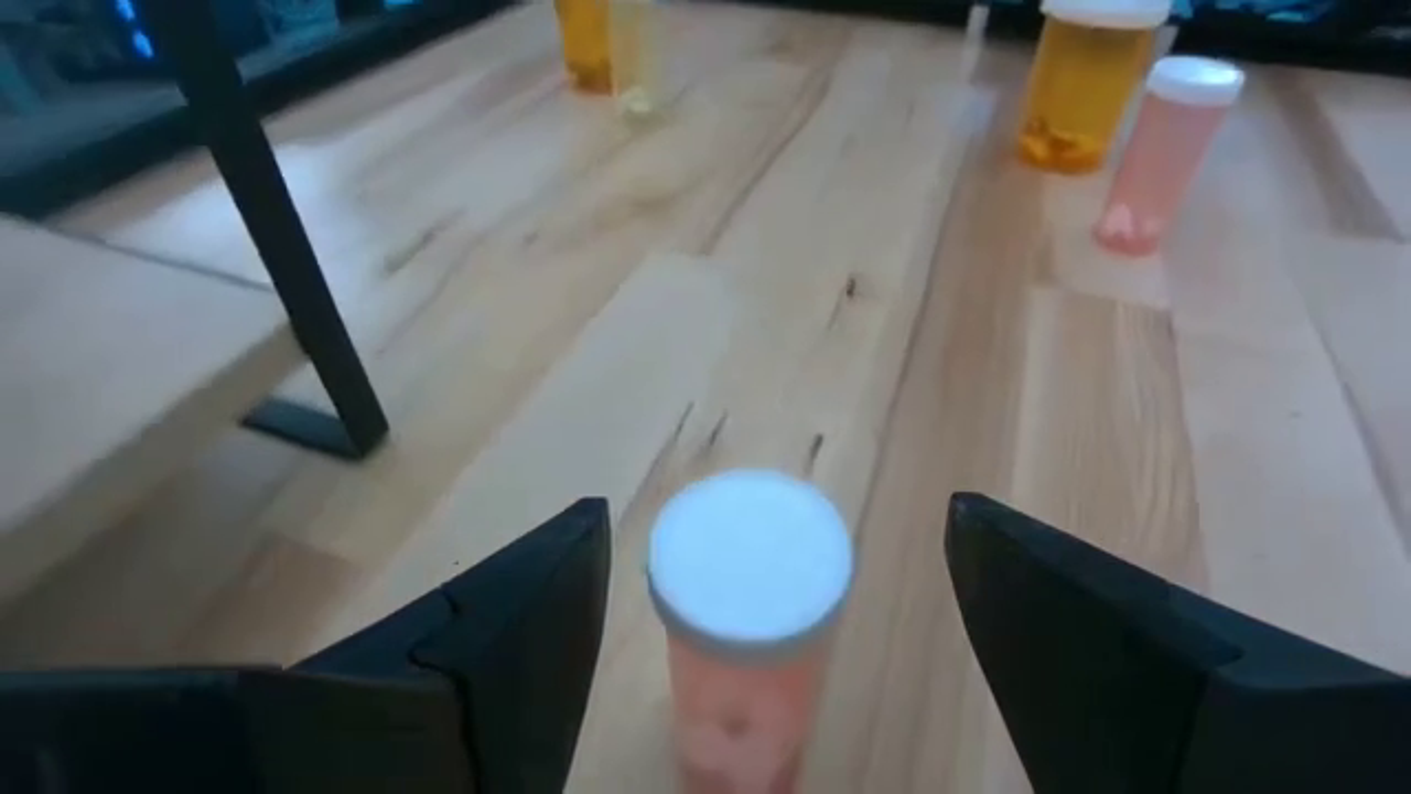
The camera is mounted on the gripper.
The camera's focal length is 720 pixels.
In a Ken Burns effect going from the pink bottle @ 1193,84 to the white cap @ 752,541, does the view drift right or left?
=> Left
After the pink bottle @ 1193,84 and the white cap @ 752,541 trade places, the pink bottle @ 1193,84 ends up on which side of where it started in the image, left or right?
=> Left
